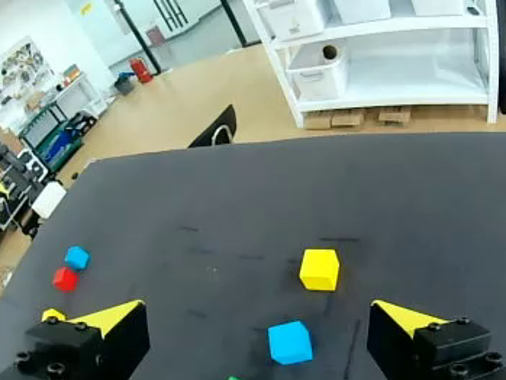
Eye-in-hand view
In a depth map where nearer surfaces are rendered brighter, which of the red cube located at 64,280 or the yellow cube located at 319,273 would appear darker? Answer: The red cube
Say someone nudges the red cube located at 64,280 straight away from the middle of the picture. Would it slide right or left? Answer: Left
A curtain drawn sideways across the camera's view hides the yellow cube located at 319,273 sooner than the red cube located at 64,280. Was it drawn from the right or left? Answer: Right
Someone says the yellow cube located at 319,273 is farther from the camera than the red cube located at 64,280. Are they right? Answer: No
